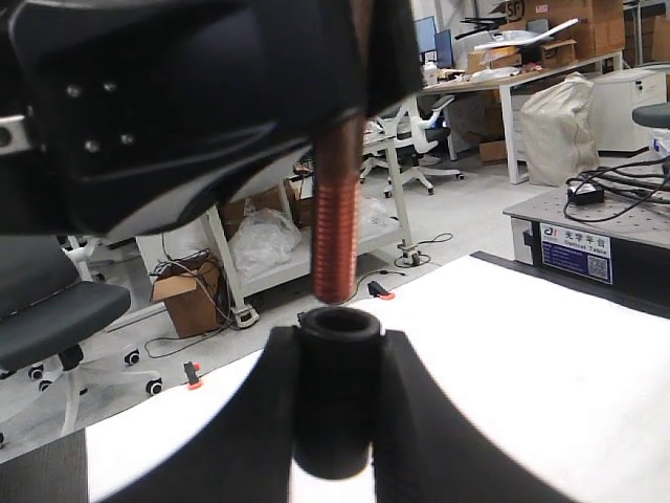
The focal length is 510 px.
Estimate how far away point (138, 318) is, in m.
2.987
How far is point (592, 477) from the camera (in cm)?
40.5
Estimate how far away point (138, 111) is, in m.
0.102
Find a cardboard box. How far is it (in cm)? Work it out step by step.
Pixel: (557, 55)
Opposite edges: (541, 57), (574, 51)
Span in pixels = sqrt((574 - 541)^2 + (57 - 51)^2) = 34 px
Real span ≈ 27.8 cm
Distance from the camera = focal length * real span / span in pixels = 510 * 27.8 / 34 = 417.0 cm
